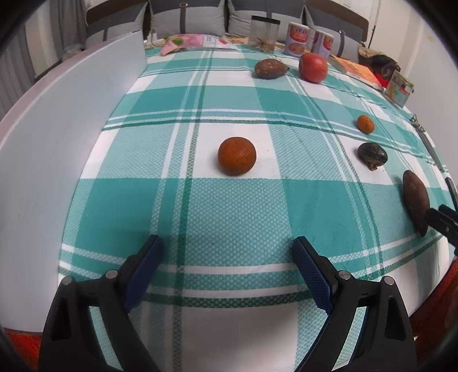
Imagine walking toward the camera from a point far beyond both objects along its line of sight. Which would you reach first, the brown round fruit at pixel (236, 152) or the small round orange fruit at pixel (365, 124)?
The small round orange fruit
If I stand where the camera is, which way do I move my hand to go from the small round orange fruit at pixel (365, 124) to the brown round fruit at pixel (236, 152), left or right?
Left
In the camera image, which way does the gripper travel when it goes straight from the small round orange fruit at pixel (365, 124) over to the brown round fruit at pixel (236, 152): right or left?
Left
